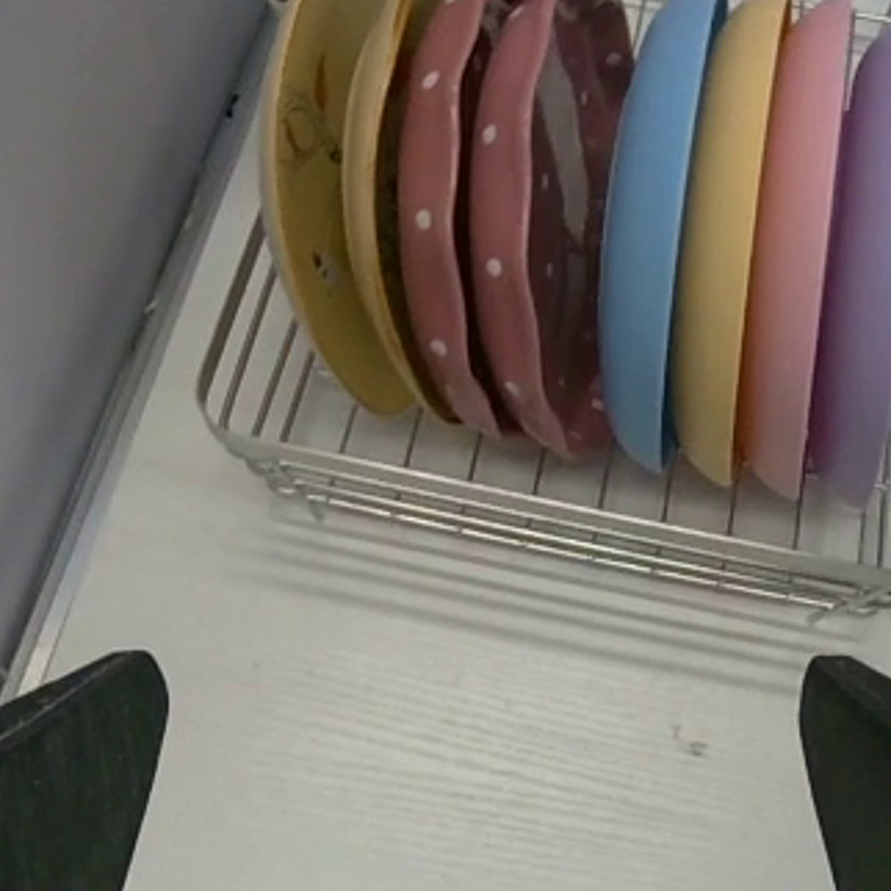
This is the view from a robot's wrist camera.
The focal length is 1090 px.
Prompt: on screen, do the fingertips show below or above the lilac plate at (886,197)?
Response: below

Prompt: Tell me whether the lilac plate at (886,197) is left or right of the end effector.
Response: right

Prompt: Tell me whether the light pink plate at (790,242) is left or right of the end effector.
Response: right

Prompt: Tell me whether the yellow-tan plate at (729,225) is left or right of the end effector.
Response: right

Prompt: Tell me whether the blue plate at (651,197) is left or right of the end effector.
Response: right

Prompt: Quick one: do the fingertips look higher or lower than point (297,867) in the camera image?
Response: higher

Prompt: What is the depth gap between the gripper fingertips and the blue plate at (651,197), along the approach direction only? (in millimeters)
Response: 229 mm

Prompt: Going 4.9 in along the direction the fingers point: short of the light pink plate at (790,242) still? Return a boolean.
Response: true

